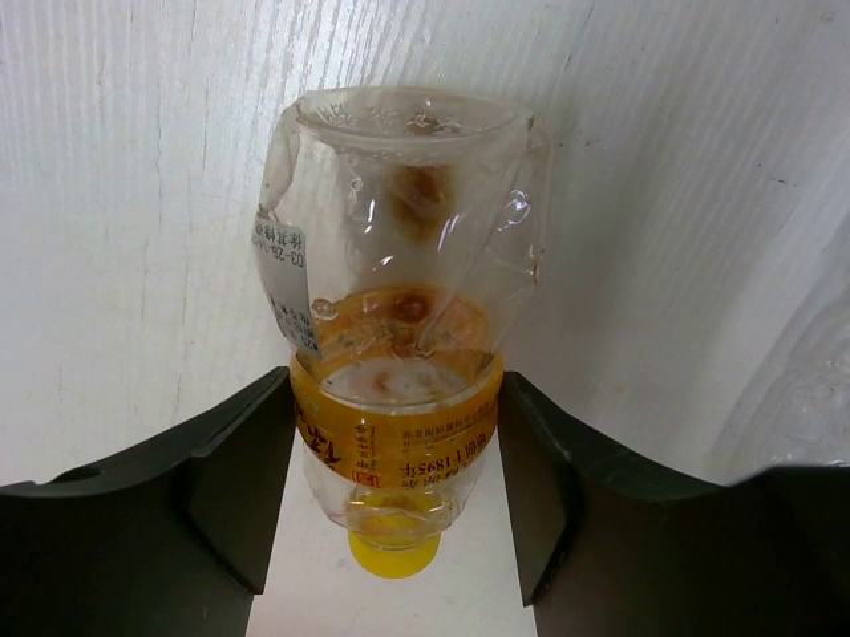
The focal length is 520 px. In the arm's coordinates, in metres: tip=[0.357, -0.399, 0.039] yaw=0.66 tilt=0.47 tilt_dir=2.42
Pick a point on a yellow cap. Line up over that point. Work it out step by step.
Yellow cap: at (385, 563)
Where the gripper would land: (396, 382)
Offset right in the picture ≈ -0.002 m
Offset up in the picture ≈ -0.054 m
Picture right, in the arm's axes = (cos(yaw), sin(yaw)) = (cos(0.66), sin(0.66)) = (0.790, 0.613)
Picture up, in the arm's axes = (-sin(yaw), cos(yaw)) = (-0.613, 0.790)
Move = offset right × picture right + offset up × picture up = -0.002 × (0.790, 0.613) + (-0.054) × (-0.613, 0.790) = (0.032, -0.044) m
Target = tip + move = (0.357, -0.399) + (0.032, -0.044) = (0.389, -0.443) m
Length of the move = √(0.032² + (-0.044)²) = 0.054 m
Lined up already (within 0.02 m)? 0.054 ≥ 0.02, so no
